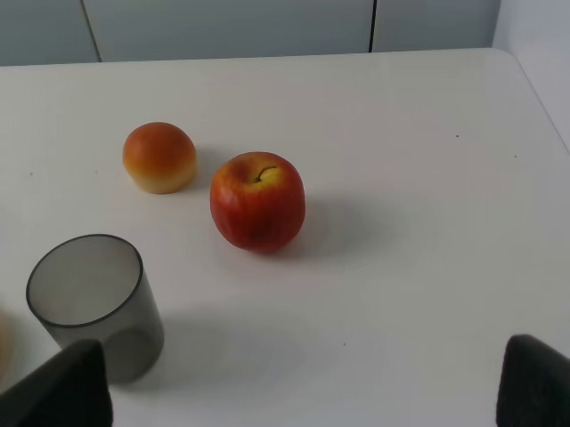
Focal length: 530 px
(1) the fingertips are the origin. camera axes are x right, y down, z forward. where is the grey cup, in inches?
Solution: [-5.5, 1.2, 10.5]
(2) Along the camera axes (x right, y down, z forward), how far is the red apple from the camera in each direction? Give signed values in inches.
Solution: [-0.7, -0.4, 16.2]
